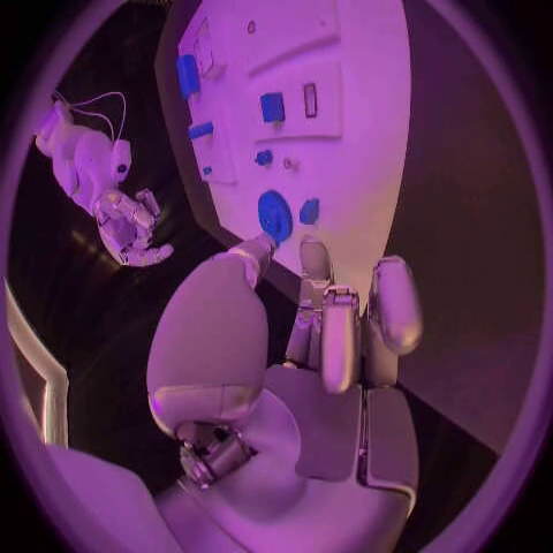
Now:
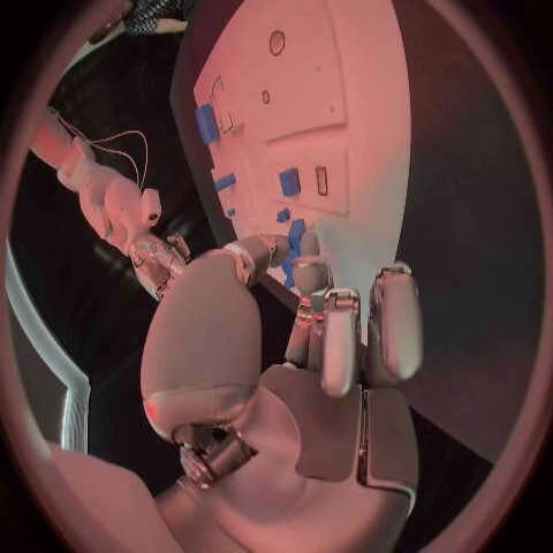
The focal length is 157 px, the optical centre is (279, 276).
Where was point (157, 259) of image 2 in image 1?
[121, 212]
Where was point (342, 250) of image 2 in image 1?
[334, 188]
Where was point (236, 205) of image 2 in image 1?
[213, 160]
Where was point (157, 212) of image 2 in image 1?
[126, 163]
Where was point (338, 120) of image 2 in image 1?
[329, 32]
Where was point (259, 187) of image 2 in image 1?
[239, 129]
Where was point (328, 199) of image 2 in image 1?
[318, 122]
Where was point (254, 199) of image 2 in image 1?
[232, 147]
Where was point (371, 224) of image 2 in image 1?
[369, 147]
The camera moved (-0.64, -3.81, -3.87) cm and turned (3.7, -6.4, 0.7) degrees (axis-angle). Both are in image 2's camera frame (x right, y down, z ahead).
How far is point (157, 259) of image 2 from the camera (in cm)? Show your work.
In image 1: (121, 212)
Lens distortion: too large to triangulate
Depth ≈ 22.0 cm
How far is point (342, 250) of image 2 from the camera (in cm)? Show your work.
In image 1: (334, 188)
Lens distortion: too large to triangulate
Depth ≈ 17.9 cm
